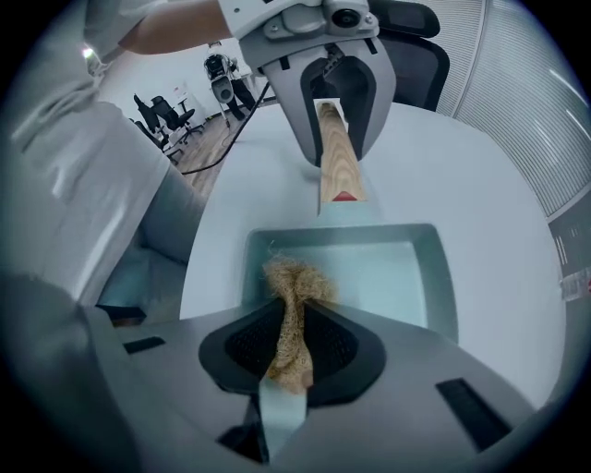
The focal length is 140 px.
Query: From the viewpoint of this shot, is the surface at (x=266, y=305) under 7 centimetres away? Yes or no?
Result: No.
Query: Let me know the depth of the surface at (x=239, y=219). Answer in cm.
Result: The camera is 15.0 centimetres from the surface at (x=239, y=219).
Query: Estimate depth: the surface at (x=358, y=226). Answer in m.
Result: Roughly 0.102 metres from the viewpoint.
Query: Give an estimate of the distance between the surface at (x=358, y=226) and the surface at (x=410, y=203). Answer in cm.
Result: roughly 8.6 centimetres
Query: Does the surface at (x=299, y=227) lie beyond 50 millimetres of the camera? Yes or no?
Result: Yes.
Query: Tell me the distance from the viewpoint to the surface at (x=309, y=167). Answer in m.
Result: Approximately 0.166 metres.
